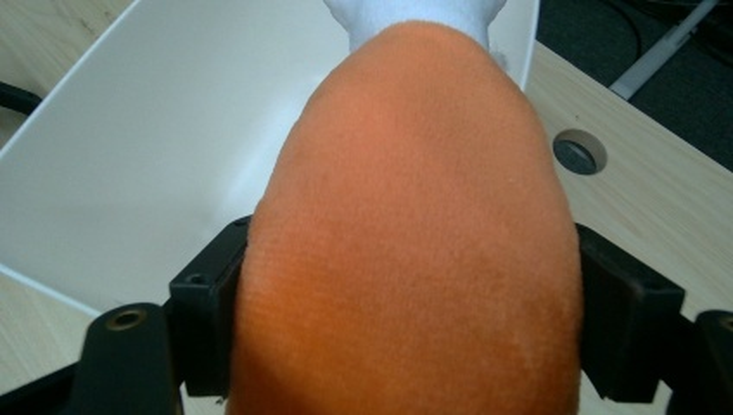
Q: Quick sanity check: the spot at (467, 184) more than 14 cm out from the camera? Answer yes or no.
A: No
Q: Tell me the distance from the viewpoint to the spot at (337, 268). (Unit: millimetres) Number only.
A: 57
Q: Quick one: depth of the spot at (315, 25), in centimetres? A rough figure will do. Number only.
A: 31
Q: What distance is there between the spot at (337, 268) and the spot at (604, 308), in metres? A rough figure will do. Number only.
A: 0.05
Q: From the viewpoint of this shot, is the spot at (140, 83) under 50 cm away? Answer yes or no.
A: Yes
